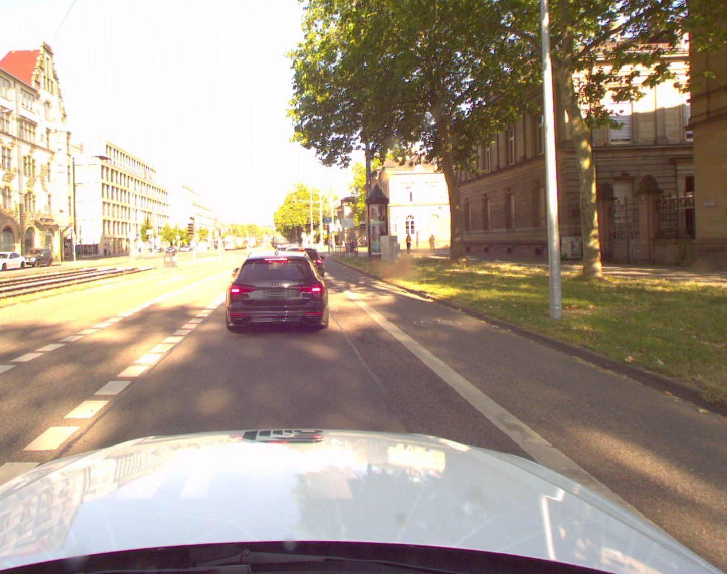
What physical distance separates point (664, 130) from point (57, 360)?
2840cm

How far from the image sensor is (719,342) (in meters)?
6.95

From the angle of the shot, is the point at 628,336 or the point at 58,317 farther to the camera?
the point at 58,317

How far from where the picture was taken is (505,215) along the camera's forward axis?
107 ft

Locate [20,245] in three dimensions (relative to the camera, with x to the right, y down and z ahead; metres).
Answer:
(-33.97, -3.91, 42.99)

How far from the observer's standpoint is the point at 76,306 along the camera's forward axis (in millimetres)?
11507

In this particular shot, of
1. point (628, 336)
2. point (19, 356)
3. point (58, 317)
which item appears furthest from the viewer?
point (58, 317)

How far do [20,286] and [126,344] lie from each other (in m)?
16.6

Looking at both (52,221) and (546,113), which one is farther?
(52,221)

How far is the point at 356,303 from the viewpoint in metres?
12.8

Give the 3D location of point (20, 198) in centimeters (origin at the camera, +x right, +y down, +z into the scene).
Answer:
(-3418, -853, 4293)

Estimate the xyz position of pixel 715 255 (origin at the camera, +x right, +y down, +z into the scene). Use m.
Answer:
(10.99, -1.13, 18.02)

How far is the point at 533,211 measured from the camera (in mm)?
29049

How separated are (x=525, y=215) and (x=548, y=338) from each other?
2356 centimetres

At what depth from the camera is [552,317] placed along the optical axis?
915 centimetres

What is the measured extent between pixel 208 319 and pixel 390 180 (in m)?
59.6

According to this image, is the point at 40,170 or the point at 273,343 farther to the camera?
the point at 40,170

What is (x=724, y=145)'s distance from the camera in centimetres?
1729

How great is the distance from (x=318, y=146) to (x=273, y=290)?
61.6ft

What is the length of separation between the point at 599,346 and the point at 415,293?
27.6ft

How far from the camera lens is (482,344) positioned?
7792 millimetres

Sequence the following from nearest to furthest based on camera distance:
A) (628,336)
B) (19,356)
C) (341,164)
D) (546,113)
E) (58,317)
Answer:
(19,356), (628,336), (546,113), (58,317), (341,164)

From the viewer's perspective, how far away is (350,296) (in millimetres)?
14816
